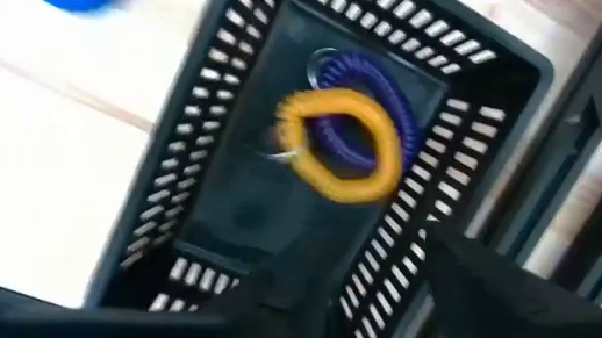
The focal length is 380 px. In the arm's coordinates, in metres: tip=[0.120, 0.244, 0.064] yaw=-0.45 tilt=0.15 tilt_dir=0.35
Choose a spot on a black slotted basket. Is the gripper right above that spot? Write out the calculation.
Black slotted basket: at (320, 157)
Where the gripper would land: (348, 173)
Gap right in the picture ~ -0.014 m
Gap up in the picture ~ 0.008 m
Picture right, in the arm's axes = (cos(yaw), sin(yaw)) = (cos(-0.45), sin(-0.45)) = (0.900, -0.435)
Picture up, in the arm's axes = (-sin(yaw), cos(yaw)) = (0.435, 0.900)
Move = gap right * picture right + gap up * picture up = -0.014 * (0.900, -0.435) + 0.008 * (0.435, 0.900) = (-0.009, 0.013) m
New position = tip + move = (0.120, 0.244) + (-0.009, 0.013) = (0.111, 0.257) m
Length of the move = sqrt((-0.009)**2 + 0.013**2) = 0.016 m
Lined up (within 0.02 m)? 0.016 < 0.02, so yes
